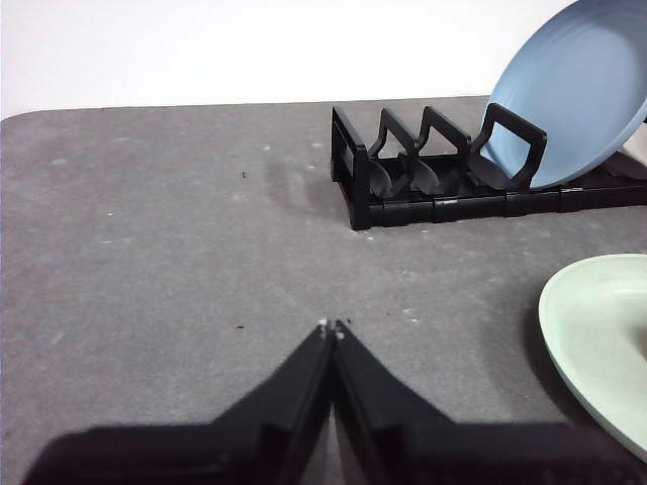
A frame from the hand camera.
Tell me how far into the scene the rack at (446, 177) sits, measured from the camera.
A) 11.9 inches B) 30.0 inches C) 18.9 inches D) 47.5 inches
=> C)
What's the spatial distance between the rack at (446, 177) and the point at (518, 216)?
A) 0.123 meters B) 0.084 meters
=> B)
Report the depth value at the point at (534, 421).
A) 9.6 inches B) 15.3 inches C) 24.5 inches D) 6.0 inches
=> A)
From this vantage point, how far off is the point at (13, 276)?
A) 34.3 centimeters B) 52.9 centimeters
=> A)
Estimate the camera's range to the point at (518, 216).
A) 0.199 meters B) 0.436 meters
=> B)
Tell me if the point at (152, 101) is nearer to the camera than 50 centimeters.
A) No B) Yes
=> A)
